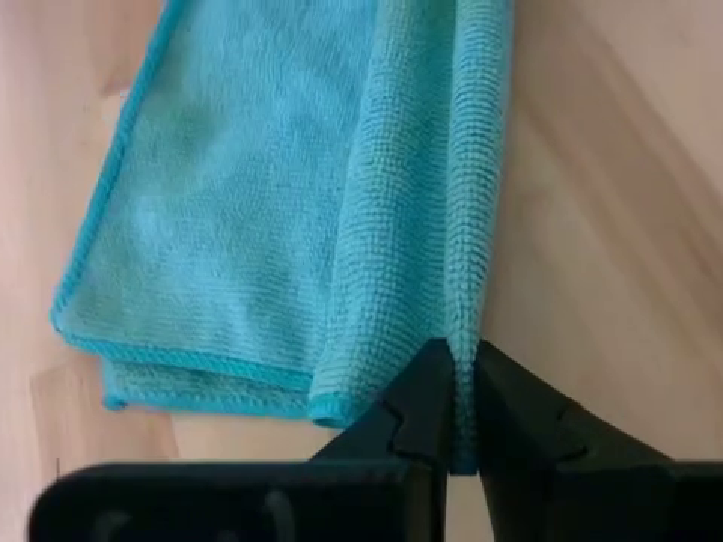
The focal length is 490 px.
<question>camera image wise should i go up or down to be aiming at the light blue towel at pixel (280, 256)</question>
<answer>Up.</answer>
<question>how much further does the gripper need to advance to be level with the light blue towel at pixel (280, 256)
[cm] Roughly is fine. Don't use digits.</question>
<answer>Four centimetres.</answer>
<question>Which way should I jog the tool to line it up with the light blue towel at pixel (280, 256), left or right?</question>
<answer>Left.</answer>
